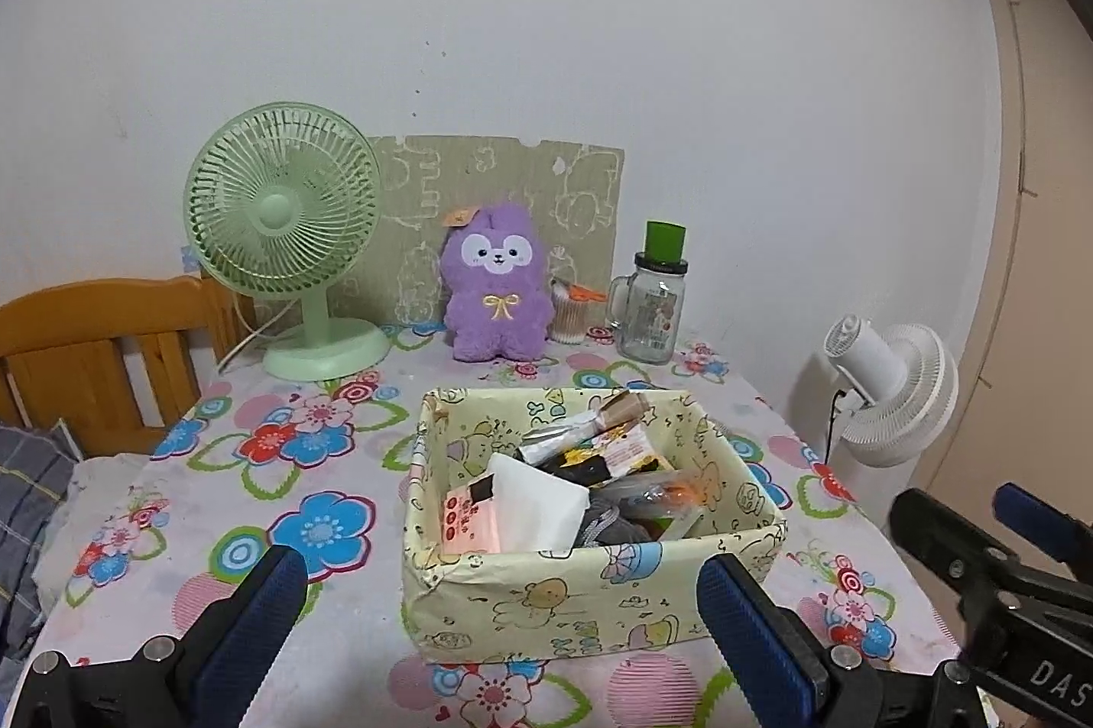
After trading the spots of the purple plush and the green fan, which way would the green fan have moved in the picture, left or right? right
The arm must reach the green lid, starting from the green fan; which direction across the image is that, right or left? right
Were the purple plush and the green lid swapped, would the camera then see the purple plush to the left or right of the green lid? right
